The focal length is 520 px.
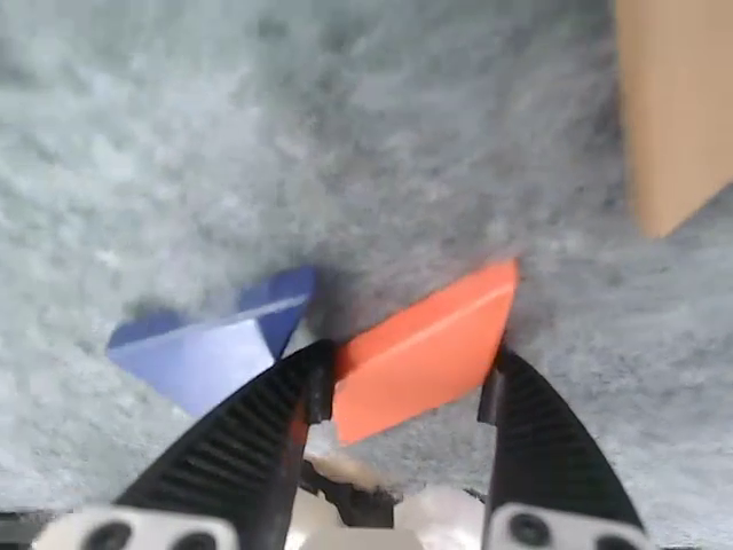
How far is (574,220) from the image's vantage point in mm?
96

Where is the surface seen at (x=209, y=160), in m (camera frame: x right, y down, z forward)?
(-0.026, -0.019, 0.090)

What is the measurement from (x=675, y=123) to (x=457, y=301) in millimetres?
51

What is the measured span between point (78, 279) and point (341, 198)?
0.064m

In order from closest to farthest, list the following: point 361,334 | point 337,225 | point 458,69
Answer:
point 458,69 < point 337,225 < point 361,334

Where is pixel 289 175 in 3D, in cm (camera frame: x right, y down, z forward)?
(-1.2, -1.6, 9.1)

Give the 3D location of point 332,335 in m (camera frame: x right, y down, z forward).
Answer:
(-0.007, 0.016, 0.127)

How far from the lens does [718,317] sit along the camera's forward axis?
0.375 ft

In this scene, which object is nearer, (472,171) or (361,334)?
(472,171)

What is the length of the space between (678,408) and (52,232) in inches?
6.35

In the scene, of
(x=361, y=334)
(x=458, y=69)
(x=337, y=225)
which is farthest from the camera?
(x=361, y=334)

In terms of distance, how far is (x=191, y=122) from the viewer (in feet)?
0.276

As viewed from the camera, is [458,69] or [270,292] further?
[270,292]

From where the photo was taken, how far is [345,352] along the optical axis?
0.129 meters

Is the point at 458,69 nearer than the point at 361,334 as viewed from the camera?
Yes

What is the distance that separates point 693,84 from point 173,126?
0.077 m

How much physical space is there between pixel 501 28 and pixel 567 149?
0.079 ft

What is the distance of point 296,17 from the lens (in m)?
0.071

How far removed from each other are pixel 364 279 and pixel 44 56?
6.7 cm

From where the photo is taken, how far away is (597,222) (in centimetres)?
9.6

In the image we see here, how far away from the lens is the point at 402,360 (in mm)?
121

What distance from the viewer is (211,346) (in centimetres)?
12.0

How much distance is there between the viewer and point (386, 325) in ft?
0.398
